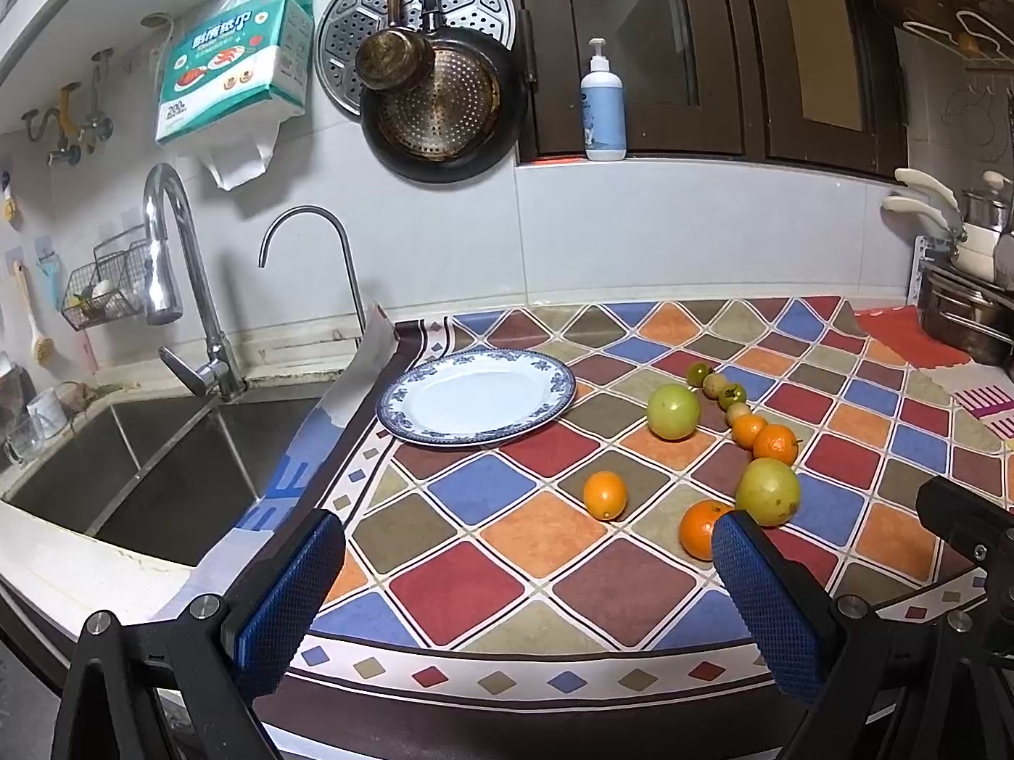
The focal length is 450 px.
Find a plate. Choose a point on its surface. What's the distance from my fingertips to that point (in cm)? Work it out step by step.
Where the fingertips would meet: at (527, 502), depth: about 13.1 cm
Plate: at (479, 395), depth: about 49.6 cm
Ahead = object depth - fingertip depth = 49.6 - 13.1 = 36.5 cm
Right of the fingertips: about -5.5 cm
Down from the fingertips: about -2.5 cm
Total distance = sqrt(ahead^2 + right^2 + down^2) = sqrt(36.5^2 + (-5.5)^2 + (-2.5)^2) = 37.0 cm
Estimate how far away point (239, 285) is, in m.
0.628
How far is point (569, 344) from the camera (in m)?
0.608
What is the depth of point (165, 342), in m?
0.674
